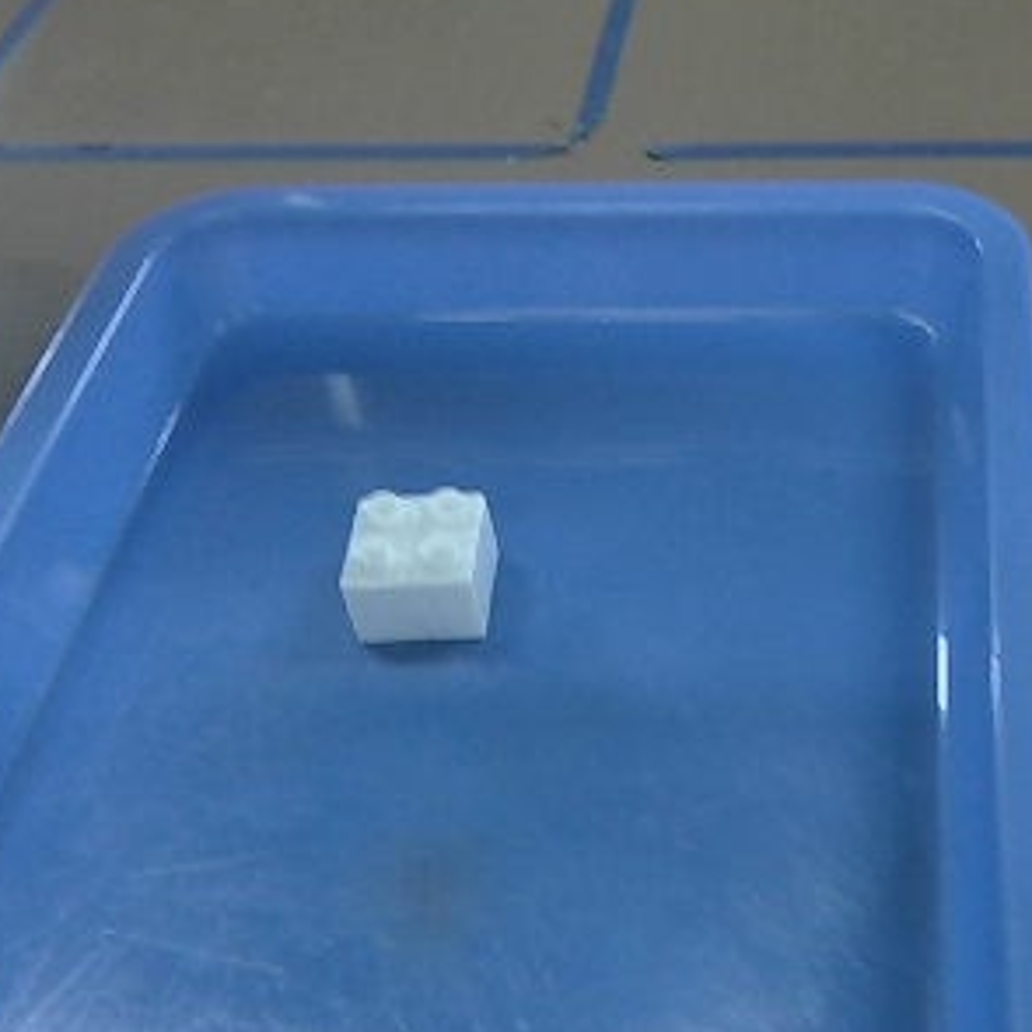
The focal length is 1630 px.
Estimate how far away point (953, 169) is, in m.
0.534
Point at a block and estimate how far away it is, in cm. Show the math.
Position in the image: (425, 547)
Endpoints: (344, 564), (495, 564)
Apparent size = 495 - 344 = 151 px
Actual size ~ 3.6 cm
Distance = focal length * actual size / apparent size = 1630 * 3.6 / 151 = 38.9 cm
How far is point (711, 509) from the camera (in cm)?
43.1
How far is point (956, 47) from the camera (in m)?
0.590
